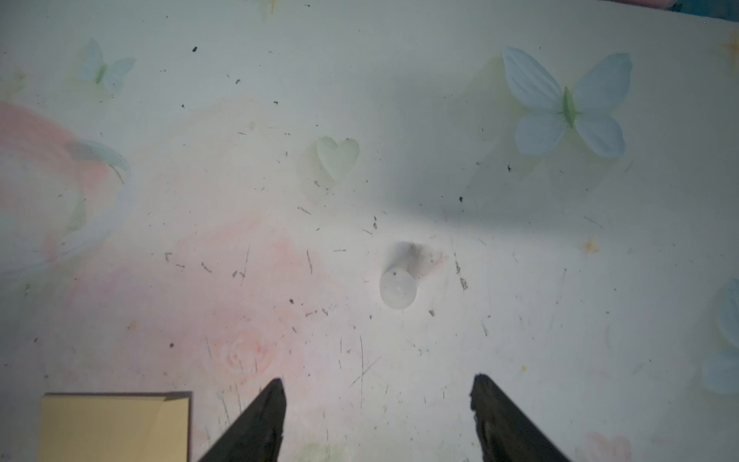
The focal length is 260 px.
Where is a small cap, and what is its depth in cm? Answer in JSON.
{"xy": [397, 290], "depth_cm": 19.9}
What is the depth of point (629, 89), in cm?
21.0
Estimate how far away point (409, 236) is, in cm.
20.3
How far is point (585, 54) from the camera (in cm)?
21.2
